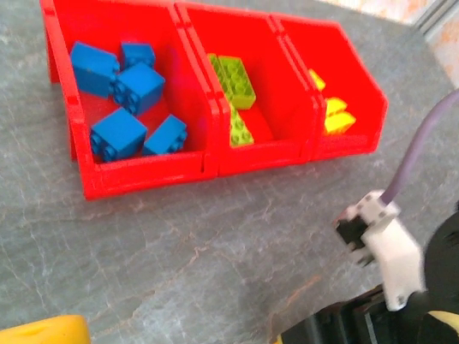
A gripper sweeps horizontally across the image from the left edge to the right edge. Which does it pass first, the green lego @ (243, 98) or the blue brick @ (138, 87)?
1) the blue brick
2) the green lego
1
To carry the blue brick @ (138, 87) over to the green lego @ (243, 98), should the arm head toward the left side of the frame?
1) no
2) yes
1
